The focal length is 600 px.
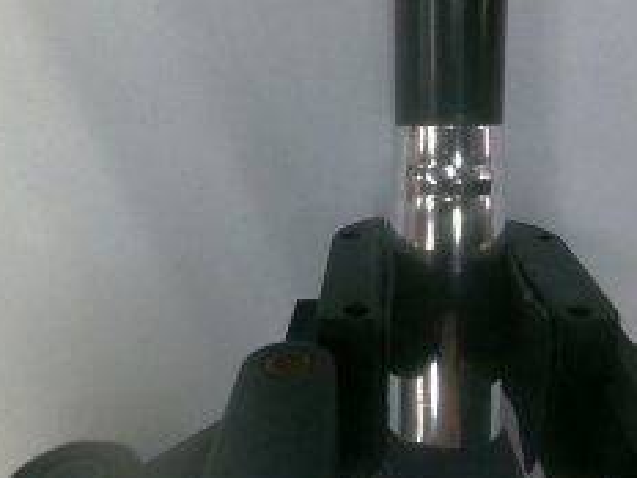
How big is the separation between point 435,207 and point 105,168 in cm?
6.4

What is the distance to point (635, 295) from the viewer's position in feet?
0.34

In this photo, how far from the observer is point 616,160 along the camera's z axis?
0.10 m

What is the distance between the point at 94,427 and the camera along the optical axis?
12.7cm

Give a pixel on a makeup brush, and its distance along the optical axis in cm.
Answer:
(454, 166), 7.7 cm

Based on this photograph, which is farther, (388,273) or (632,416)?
(388,273)

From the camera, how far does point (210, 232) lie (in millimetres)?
112

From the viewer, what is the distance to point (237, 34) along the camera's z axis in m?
0.10

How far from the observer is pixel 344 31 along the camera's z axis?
0.327 ft

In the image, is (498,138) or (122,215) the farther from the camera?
(122,215)

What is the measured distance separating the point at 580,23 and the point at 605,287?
0.05 meters

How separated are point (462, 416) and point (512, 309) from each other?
17 millimetres

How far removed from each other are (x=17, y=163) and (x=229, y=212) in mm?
39

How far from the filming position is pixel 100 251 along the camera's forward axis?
0.12m

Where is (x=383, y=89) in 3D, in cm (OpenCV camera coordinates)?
(1.1, -2.6, 10.1)

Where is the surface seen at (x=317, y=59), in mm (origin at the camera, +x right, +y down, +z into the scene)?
(0, -31, 102)

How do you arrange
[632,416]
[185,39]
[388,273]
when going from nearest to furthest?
[632,416] → [388,273] → [185,39]

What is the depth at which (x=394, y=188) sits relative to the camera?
83mm
